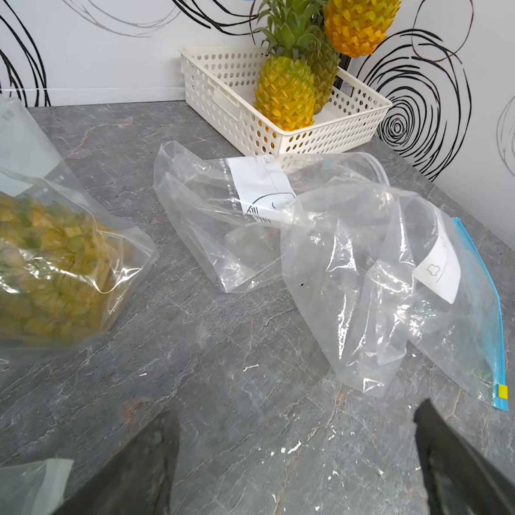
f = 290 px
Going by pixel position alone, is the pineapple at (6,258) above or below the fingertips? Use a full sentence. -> The pineapple at (6,258) appears above the fingertips in the picture.
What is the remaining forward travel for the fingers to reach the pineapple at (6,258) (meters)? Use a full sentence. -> Counting only the direction the gripper points, the pineapple at (6,258) is ahead of the jaw tips by 0.09 meters.
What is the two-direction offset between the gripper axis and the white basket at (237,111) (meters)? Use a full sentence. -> To center the white basket at (237,111) on the tool axis, the gripper moves 0.08 meters left and 0.08 meters up.
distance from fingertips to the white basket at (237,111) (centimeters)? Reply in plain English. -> Straight-line range from the fingertips to the white basket at (237,111): 43 centimeters.
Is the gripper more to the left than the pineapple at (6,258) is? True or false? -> false
